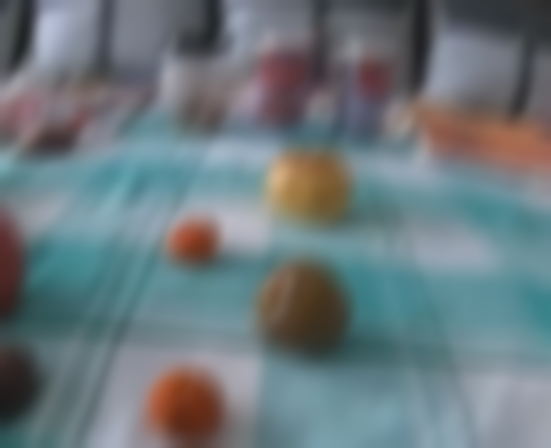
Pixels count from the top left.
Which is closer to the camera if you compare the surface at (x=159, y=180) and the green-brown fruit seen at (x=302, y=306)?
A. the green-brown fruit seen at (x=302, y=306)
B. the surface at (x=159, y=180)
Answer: A
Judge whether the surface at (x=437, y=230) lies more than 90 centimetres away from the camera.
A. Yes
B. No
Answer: B
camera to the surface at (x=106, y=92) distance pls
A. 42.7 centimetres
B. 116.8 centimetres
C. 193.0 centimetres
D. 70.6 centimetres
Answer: B
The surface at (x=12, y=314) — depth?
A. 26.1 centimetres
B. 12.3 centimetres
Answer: A
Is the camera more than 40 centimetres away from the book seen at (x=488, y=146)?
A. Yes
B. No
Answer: A
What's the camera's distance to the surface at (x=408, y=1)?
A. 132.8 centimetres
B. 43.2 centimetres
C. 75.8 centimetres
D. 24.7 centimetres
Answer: A
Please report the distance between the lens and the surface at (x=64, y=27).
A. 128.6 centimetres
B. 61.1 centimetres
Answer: A
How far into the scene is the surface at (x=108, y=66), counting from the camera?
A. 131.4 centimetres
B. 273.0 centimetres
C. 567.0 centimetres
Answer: A
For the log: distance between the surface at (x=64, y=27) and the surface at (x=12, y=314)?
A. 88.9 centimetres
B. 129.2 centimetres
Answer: B
